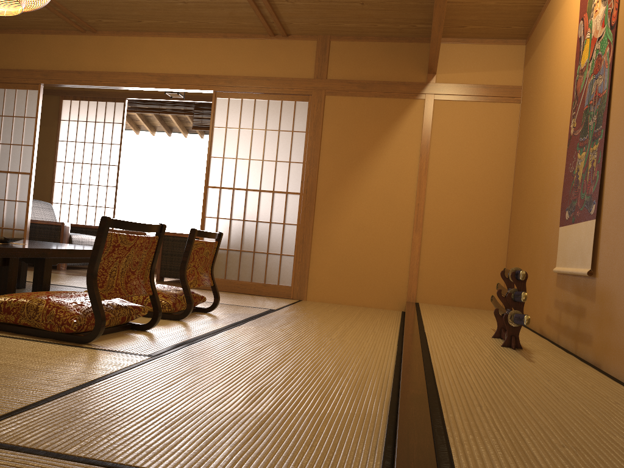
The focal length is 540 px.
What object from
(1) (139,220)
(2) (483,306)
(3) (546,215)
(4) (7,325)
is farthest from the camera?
(1) (139,220)

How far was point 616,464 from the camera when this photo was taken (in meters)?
1.14

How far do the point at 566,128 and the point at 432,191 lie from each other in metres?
1.75

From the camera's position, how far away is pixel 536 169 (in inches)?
153

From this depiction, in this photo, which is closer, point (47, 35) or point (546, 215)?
point (546, 215)

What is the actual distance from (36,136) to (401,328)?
14.2 feet

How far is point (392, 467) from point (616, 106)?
6.51ft

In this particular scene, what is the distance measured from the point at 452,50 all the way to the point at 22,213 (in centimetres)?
734

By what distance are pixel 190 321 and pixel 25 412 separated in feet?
5.80

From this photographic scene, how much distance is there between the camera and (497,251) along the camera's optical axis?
4769 mm

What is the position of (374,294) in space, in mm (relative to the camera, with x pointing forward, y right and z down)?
(4950, 572, 457)

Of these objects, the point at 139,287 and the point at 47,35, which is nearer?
the point at 139,287

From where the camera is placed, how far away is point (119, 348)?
224 cm

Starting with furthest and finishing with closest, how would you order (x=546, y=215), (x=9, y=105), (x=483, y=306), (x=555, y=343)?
(x=9, y=105) > (x=483, y=306) > (x=546, y=215) > (x=555, y=343)

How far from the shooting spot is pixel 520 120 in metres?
4.73

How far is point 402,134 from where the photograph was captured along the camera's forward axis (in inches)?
195

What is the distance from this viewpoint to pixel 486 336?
9.83ft

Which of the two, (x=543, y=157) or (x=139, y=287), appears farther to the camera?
(x=543, y=157)

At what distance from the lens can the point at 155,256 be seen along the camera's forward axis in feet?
8.85

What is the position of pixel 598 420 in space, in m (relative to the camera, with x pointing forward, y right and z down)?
(1.48, 0.79, 0.48)

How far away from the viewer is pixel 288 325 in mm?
3357

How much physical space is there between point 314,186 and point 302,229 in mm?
414

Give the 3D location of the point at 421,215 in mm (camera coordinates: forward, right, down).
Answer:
(4881, 994, -266)
